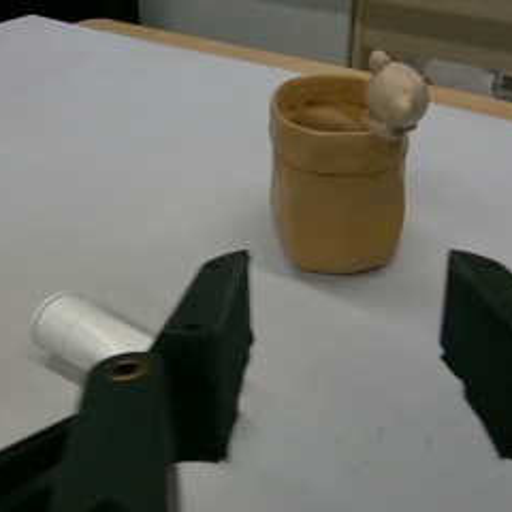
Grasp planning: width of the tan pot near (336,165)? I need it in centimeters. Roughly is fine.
Something like 6 centimeters.
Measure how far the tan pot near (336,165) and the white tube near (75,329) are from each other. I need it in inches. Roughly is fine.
They're about 5 inches apart.
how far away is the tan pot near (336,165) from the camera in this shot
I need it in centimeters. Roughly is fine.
Around 20 centimeters.
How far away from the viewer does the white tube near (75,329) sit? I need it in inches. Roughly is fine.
Roughly 7 inches from the viewpoint.
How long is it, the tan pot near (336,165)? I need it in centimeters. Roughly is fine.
It comes to about 11 centimeters.
